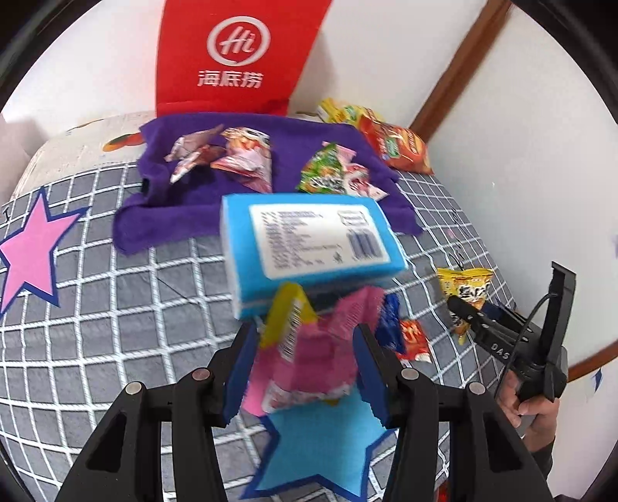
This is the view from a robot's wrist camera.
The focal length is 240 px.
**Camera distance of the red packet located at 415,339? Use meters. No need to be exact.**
about 0.21 meters

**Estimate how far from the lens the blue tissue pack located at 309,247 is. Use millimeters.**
about 178 millimeters

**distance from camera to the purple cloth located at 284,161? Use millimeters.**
about 309 millimeters

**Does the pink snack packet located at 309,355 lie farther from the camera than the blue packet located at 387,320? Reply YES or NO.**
NO

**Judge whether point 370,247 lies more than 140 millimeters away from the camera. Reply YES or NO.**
YES

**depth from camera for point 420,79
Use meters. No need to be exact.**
about 0.44 meters

